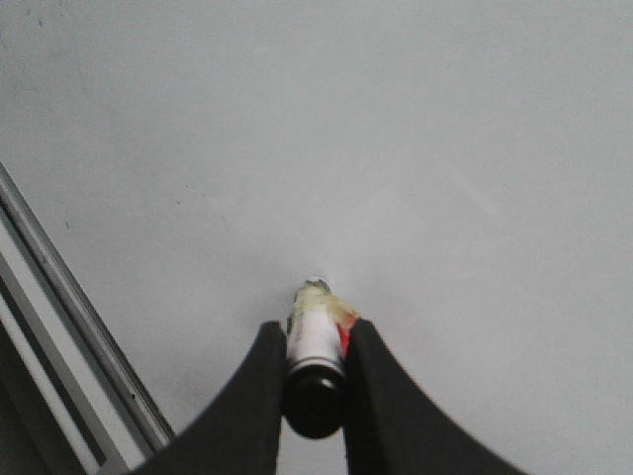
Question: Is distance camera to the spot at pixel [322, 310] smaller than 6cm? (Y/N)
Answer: N.

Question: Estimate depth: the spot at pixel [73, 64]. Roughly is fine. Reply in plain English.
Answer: It's 32cm away.

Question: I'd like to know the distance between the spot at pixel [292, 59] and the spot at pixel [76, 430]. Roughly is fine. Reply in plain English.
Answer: About 33cm, straight-line.

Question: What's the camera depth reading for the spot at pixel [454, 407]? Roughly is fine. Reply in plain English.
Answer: The depth is 21cm.

